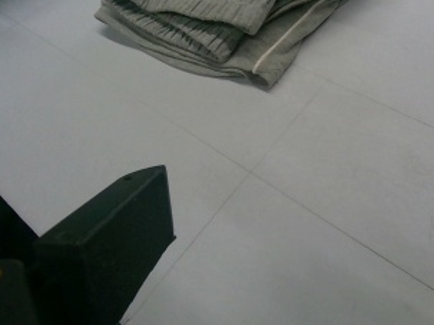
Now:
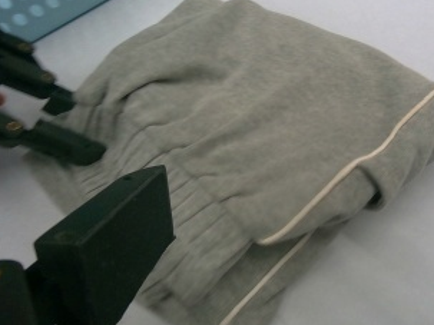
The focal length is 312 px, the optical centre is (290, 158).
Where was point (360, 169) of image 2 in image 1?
out of view
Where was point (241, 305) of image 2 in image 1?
[269, 49]
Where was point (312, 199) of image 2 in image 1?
out of view
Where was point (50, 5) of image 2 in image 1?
out of view
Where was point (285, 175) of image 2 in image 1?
out of view
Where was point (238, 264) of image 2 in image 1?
[263, 29]
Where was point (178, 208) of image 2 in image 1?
out of view
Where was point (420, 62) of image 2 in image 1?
out of view
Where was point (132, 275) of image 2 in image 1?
on the gripper
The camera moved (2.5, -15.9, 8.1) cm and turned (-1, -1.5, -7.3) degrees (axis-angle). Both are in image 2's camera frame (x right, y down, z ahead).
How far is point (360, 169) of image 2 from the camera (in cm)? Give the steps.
Match in image 1: out of view, so can't triangulate
Estimated depth ≈ 14.6 cm
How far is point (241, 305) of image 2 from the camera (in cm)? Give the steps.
Match in image 1: (269, 49)
Lens distortion: small
Corrected for the turn = (269, 49) rotated by (1, 1.5, 7.3) degrees = (291, 42)
Parallax in y = 42 - 305 = -263 px
Pixels from centre = 42 - 158 = -116 px
Depth = (focal length · move down - pixels from centre · move ahead) / parallax = (312 · (-15.9) - (-116) · 8.1) / (-263) = (-4960.8 - (-939.6)) / (-263) = -4021.2 / (-263) = 15.3 cm
